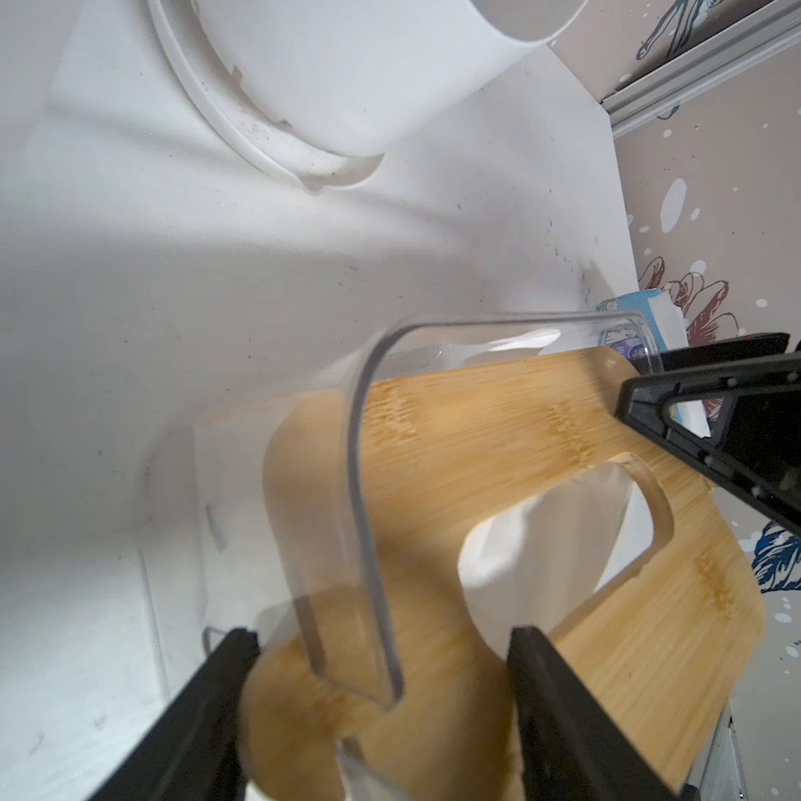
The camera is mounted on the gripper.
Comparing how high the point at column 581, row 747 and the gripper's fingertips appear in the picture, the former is lower.
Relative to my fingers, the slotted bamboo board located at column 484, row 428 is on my right.
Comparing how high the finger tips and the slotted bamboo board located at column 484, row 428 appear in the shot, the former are lower.
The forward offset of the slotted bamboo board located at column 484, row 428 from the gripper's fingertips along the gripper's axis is 1.6 inches.
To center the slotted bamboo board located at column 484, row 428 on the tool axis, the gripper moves 1.0 inches to the right and 1.0 inches up.
